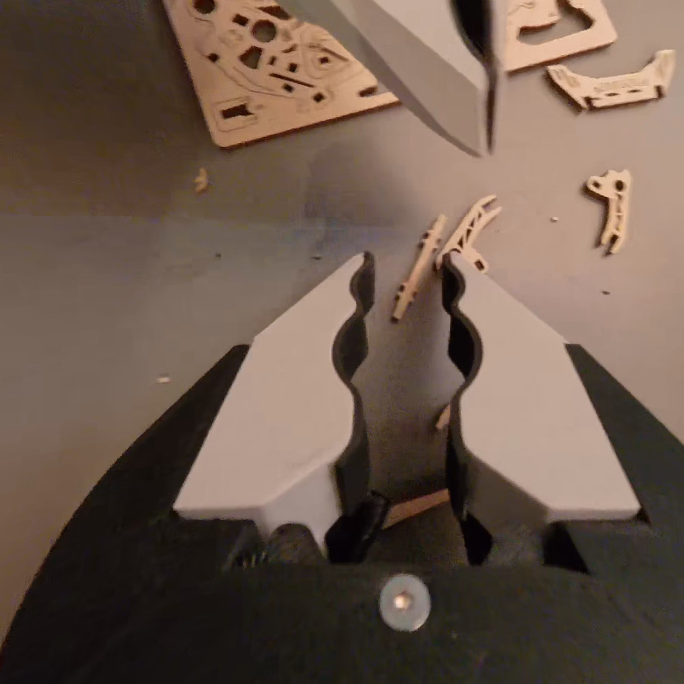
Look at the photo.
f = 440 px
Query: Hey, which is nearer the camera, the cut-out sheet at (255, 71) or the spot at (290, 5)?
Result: That's the spot at (290, 5).
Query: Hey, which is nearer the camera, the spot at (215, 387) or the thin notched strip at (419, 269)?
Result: That's the spot at (215, 387).
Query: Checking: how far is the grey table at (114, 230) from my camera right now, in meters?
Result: It's 0.157 meters away.
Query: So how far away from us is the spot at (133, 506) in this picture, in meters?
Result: Close to 0.071 meters.
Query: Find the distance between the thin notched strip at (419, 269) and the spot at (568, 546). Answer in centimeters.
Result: It comes to 10.8 centimeters.
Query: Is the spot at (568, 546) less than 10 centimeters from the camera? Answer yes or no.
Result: Yes.
